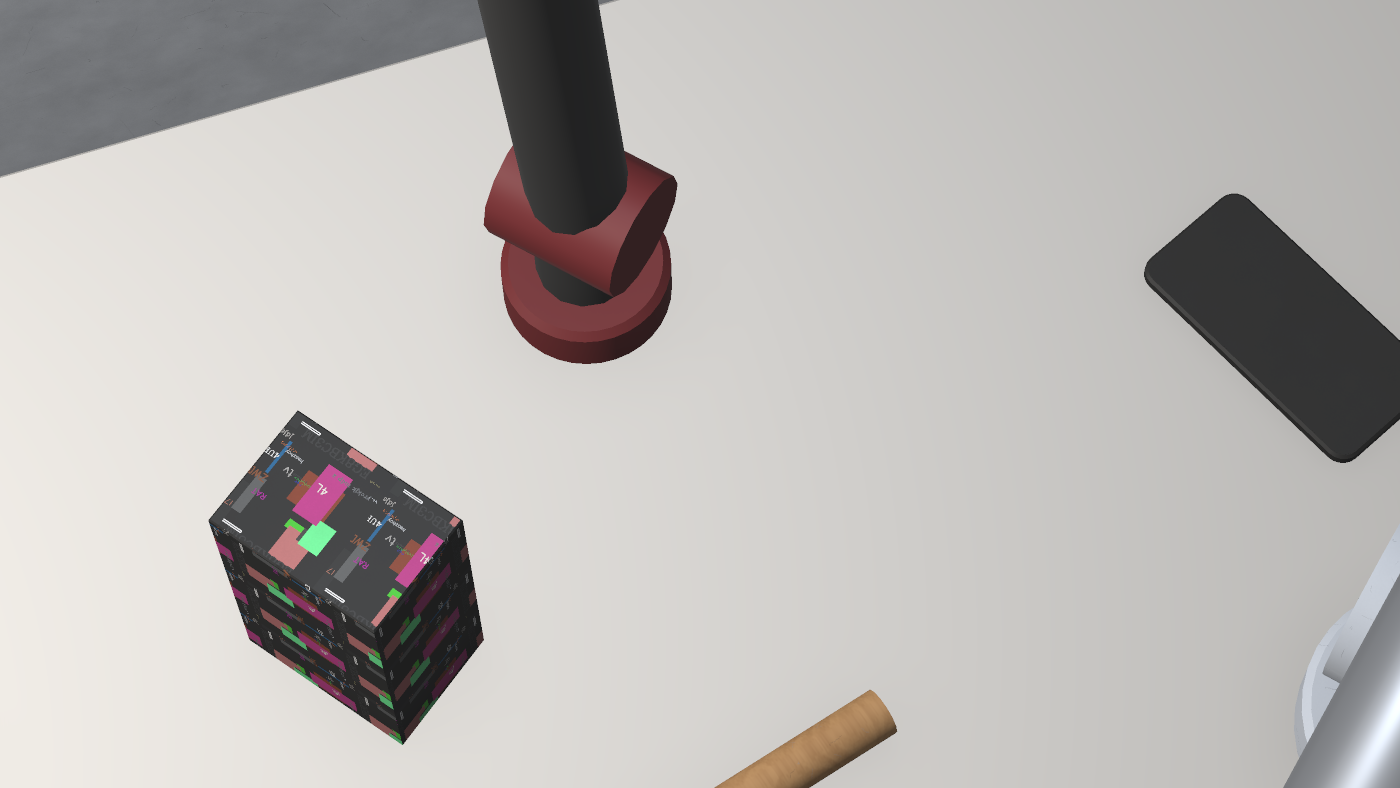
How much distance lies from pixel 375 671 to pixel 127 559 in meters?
0.194

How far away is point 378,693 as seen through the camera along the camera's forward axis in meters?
1.791

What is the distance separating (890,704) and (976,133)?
1.047ft

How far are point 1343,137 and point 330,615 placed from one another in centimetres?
61.3

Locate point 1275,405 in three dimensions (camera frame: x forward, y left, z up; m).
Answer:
(1.914, -0.292, -0.006)

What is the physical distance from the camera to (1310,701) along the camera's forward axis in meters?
1.819

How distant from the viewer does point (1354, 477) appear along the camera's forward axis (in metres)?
1.902

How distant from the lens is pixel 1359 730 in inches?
57.08

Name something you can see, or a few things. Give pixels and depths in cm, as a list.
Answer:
- box (350, 576): 171.1 cm

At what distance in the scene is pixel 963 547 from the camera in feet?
6.196

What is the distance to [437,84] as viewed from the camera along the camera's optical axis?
199.5 cm

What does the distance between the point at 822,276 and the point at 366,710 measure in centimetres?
33.1

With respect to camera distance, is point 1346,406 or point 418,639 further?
point 1346,406

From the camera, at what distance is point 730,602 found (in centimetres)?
187.8

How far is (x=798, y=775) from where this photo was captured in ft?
5.962

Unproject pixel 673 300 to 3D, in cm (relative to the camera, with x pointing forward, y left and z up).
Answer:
(194.4, 1.4, 4.8)
